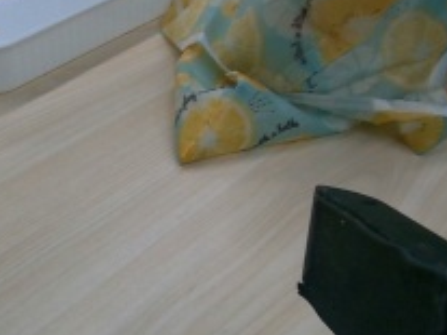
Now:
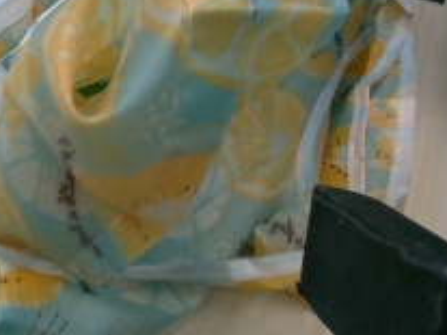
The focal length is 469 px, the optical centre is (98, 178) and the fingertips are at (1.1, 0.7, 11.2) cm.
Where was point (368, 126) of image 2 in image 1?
out of view
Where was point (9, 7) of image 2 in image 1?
out of view
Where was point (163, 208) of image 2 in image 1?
[360, 22]
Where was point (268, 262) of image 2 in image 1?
[401, 104]
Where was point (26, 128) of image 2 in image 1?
out of view
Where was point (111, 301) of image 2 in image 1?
[294, 105]
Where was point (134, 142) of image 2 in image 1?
out of view
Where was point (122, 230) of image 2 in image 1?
[325, 45]
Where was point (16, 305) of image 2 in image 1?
[248, 81]
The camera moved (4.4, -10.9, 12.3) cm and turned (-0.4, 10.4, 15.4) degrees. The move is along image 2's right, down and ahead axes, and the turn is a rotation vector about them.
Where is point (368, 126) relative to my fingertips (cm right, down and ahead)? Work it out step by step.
Match in image 1: out of view, so can't triangulate
Depth ~ 23.4 cm
Right of the camera = (x - centre x) * depth / focal length = (368 - 98) * 23.4 / 469 = 13.5 cm
Down from the camera = (y - centre y) * depth / focal length = (126 - 178) * 23.4 / 469 = -2.6 cm
Offset = (right, down, depth) - fingertips = (13.5, -2.6, 23.4) - (1.1, 0.7, 11.2) = (12.4, -3.3, 12.2) cm
Between the fingers? no
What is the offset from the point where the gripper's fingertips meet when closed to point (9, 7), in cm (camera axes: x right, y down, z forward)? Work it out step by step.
Match in image 1: out of view, so can't triangulate
Depth ~ 27.5 cm
Right of the camera = (x - centre x) * depth / focal length = (9 - 98) * 27.5 / 469 = -5.2 cm
Down from the camera = (y - centre y) * depth / focal length = (7 - 178) * 27.5 / 469 = -10.0 cm
Offset = (right, down, depth) - fingertips = (-5.2, -10.0, 27.5) - (1.1, 0.7, 11.2) = (-6.3, -10.7, 16.3) cm
Between the fingers? no
